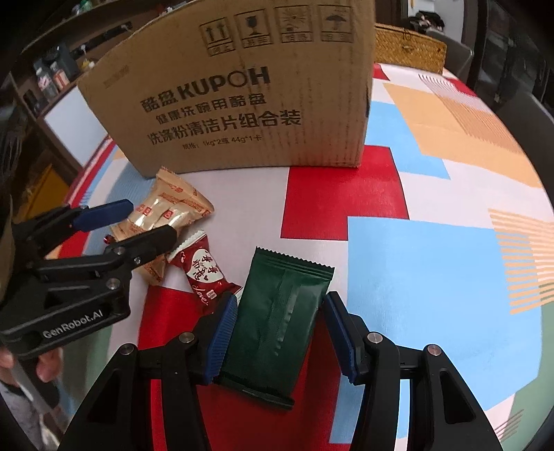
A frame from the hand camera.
Query: How far is the patchwork tablecloth near (432, 277) from me, looking through this camera?
Result: Approximately 119 millimetres.
Query: Using depth, how far is the patchwork tablecloth near (432, 277) from pixel (394, 98)?
Result: Approximately 256 millimetres.
Query: Estimate how far from the lens pixel (117, 228) is.
Result: Approximately 138 millimetres.
Query: Pixel (394, 98) or pixel (161, 195): which one is farther away from the camera?
Result: Pixel (394, 98).
Query: Please tell me whether pixel (399, 328) or pixel (353, 321) is farther from the camera.
Result: Pixel (399, 328).
Query: Estimate how far from the lens pixel (231, 167) is.
Result: Approximately 186 millimetres.
